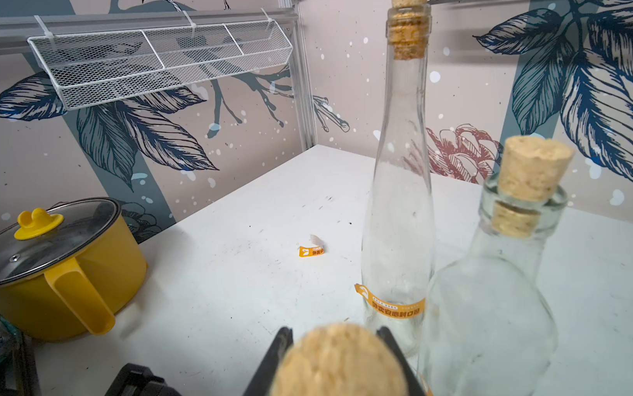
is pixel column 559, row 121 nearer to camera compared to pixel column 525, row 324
no
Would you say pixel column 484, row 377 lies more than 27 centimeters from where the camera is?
no
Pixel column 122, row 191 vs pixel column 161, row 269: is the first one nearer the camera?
no
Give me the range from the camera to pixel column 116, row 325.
40.1 centimeters.
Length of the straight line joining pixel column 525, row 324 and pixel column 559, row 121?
Around 51.6 centimeters, point to point.
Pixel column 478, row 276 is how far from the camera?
12.6 centimeters from the camera.
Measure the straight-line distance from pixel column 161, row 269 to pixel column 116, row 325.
About 10.0 centimeters.
